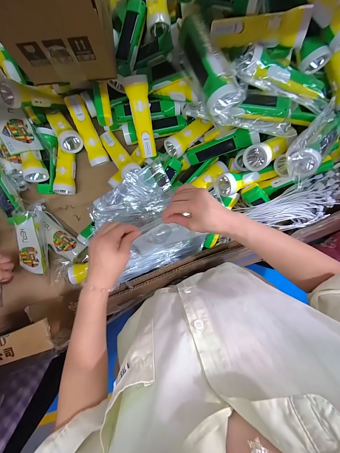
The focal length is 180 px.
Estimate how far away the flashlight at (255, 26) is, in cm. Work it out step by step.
Edge pixels: (210, 35), (311, 18)
Physical size ≈ 18.6 cm
Apparent size = sqrt((311 - 210)^2 + (35 - 18)^2) = 102 px
Depth = focal length * physical size / apparent size = 180 * 18.6 / 102 = 32.8 cm
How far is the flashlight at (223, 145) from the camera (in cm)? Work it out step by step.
Edge pixels: (187, 157), (258, 133)
Physical size ≈ 18.2 cm
Apparent size = sqrt((258 - 187)^2 + (157 - 133)^2) = 75 px
Depth = focal length * physical size / apparent size = 180 * 18.2 / 75 = 43.7 cm
